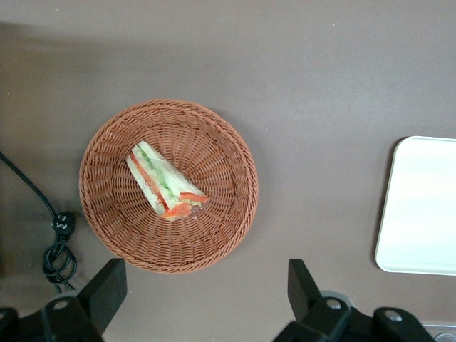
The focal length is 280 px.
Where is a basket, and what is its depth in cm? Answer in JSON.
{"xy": [107, 234], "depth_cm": 46.7}
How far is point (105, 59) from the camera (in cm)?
46.4
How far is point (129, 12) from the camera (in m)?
0.45
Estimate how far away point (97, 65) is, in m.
0.47
